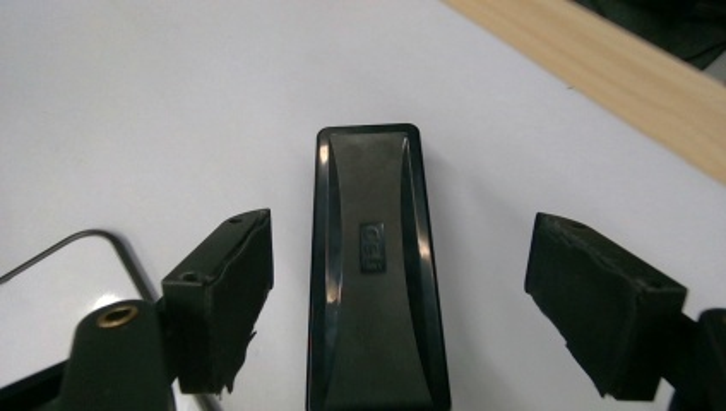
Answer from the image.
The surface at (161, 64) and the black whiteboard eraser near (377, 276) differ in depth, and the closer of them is the black whiteboard eraser near (377, 276).
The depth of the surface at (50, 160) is 211 millimeters.
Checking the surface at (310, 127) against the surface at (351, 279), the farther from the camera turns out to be the surface at (310, 127).
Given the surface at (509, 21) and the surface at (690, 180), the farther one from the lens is the surface at (509, 21).
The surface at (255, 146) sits 206 millimeters from the camera.
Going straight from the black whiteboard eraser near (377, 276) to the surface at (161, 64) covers 208 millimeters.
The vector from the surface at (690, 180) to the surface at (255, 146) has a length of 222 millimeters.
